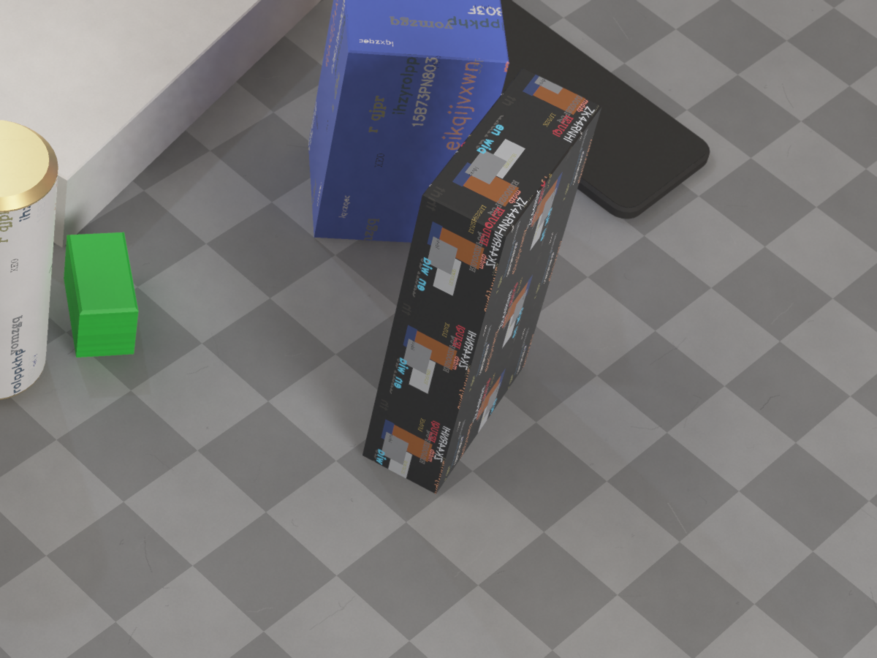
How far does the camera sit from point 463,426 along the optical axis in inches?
43.18

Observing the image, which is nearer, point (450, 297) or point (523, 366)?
point (450, 297)

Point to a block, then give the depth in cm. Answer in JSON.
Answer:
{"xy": [100, 295], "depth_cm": 111.4}

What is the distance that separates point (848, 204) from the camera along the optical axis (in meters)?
1.281

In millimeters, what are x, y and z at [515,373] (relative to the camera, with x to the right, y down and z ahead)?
(37, 21, 1158)

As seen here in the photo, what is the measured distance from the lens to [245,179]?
1.222 m

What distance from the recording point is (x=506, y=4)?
4.353 ft

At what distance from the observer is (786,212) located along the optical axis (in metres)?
1.270

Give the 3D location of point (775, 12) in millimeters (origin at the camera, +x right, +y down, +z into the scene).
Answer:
(189, -178, 1373)

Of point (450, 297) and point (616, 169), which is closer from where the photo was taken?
point (450, 297)

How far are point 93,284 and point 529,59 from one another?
0.302 meters

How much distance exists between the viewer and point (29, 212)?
40.01 inches

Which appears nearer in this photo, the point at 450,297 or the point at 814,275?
the point at 450,297

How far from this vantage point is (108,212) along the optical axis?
1.193 meters

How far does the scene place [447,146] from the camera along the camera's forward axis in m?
1.161

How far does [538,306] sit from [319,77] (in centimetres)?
22.1

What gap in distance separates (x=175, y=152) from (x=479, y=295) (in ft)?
0.889

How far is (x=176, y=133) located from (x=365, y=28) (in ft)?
0.495
